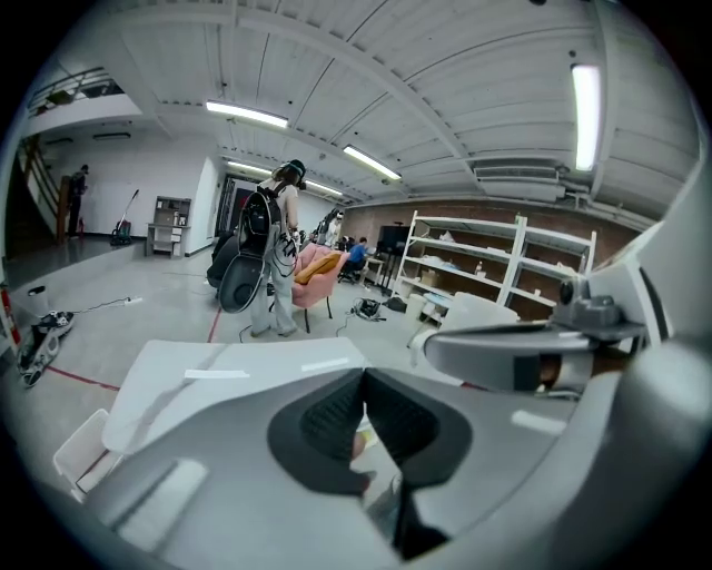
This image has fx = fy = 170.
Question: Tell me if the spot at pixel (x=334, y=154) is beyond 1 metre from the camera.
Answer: yes

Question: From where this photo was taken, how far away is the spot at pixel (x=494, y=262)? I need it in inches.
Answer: about 95.3 inches

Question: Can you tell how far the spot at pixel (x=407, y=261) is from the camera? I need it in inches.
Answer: about 155.0 inches

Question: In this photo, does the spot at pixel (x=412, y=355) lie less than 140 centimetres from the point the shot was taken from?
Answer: yes

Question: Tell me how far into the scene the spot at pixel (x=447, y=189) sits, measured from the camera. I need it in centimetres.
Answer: about 335.7 centimetres

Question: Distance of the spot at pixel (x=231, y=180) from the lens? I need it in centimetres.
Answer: about 461.2 centimetres

